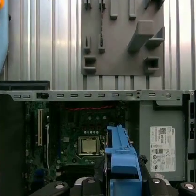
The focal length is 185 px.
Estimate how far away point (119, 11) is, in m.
0.458
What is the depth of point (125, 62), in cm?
46.3
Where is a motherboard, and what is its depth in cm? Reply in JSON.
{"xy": [88, 142], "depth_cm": 44.5}
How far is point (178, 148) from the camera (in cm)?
31.2
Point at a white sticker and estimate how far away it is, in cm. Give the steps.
Location: (162, 146)
Opposite edges: (163, 126), (163, 172)
Apparent span = 172 - 126 = 46 px
Real span ≈ 7.8 cm
Depth = focal length · real span / apparent span = 185 · 7.8 / 46 = 31.4 cm
